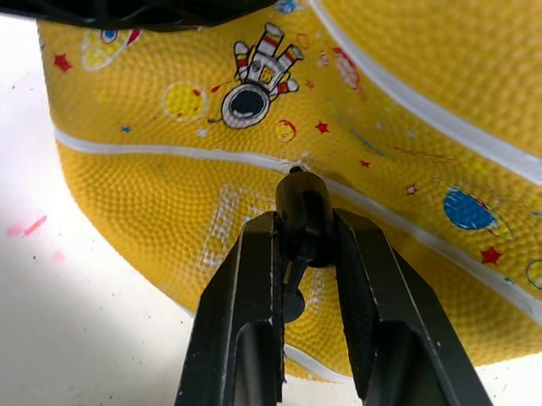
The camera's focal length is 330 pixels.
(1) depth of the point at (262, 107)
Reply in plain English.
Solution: I'd estimate 0.103 metres.
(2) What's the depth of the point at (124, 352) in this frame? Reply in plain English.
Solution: Approximately 0.171 metres.
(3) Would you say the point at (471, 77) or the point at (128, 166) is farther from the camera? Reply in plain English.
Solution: Farther: the point at (128, 166)
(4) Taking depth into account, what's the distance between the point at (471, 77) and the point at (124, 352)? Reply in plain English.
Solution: roughly 0.188 metres
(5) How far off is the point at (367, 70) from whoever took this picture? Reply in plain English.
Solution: Roughly 0.072 metres from the viewpoint.
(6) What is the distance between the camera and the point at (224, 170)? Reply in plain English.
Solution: The depth is 0.116 metres.
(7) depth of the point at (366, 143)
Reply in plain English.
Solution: I'd say 0.099 metres.
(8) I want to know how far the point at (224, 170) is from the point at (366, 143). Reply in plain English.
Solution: Looks like 0.048 metres.
